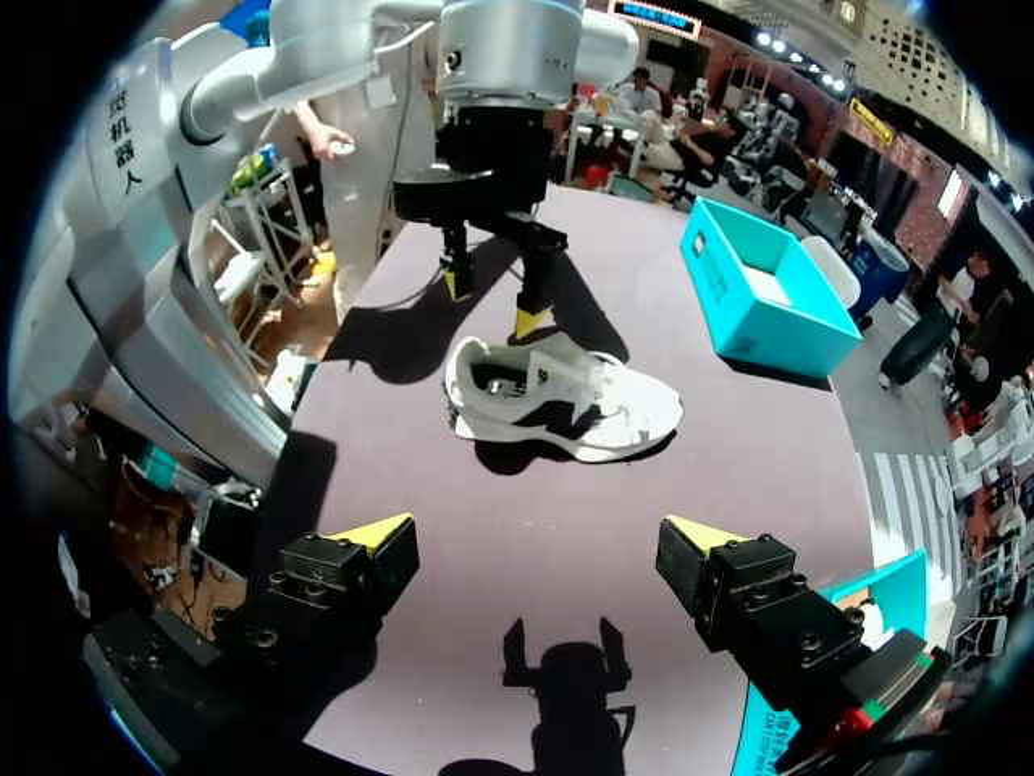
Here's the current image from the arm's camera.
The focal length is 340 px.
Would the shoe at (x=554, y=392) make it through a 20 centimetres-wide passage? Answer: yes
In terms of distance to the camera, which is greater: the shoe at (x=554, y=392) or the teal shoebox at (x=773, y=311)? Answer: the teal shoebox
